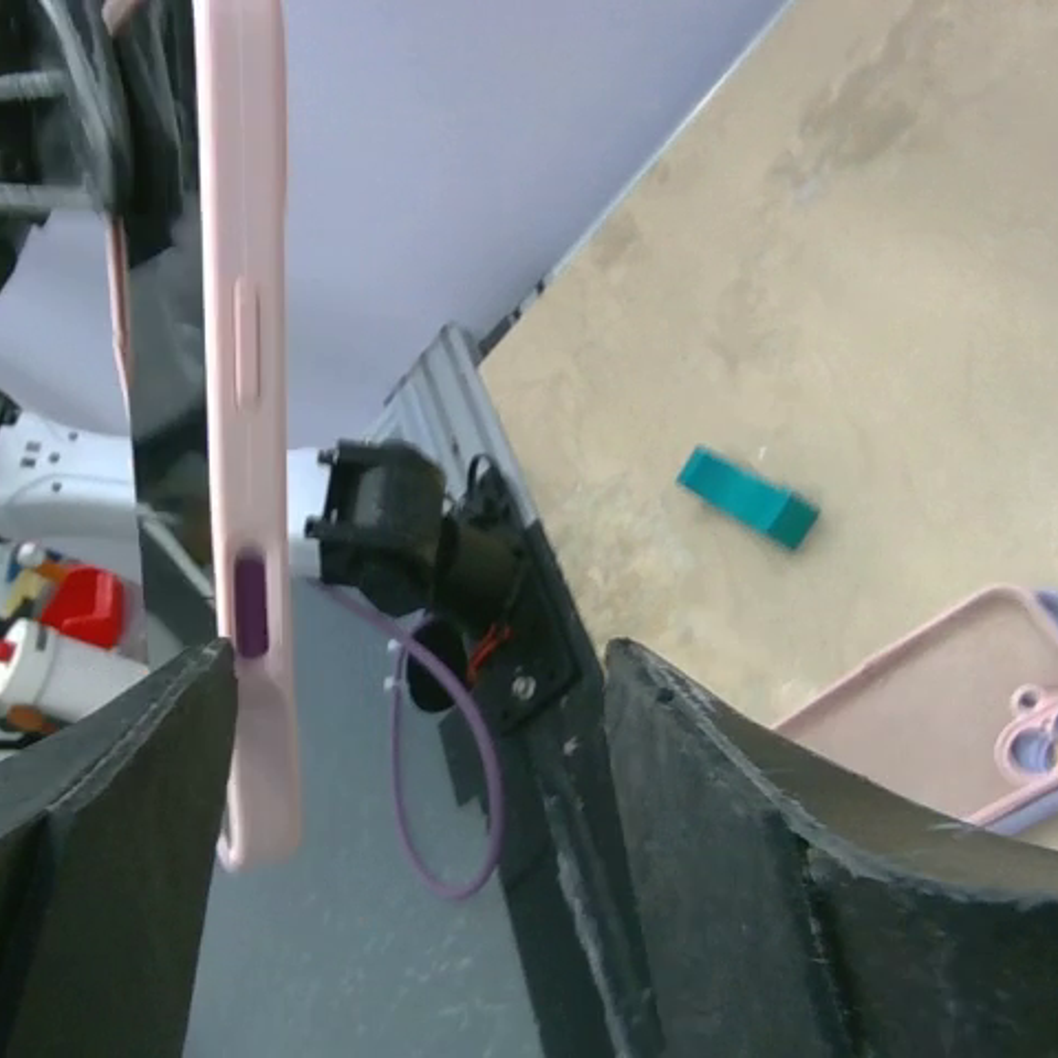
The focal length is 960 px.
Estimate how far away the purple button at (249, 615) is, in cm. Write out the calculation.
True size ≈ 1.6 cm
Edge pixels: (247, 554), (251, 657)
Size in the image = √((251 − 247)² + (657 − 554)²) = 103 px
Depth = focal length × true size / size in the image = 960 × 1.6 / 103 = 14.9 cm
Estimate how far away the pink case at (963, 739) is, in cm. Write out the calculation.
True size ≈ 7.7 cm
Edge pixels: (902, 641), (1008, 812)
Size in the image = √((1008 − 902)² + (812 − 641)²) = 201 px
Depth = focal length × true size / size in the image = 960 × 7.7 / 201 = 36.8 cm
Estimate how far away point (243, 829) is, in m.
0.150
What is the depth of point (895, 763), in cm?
38.6
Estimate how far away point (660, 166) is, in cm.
69.1
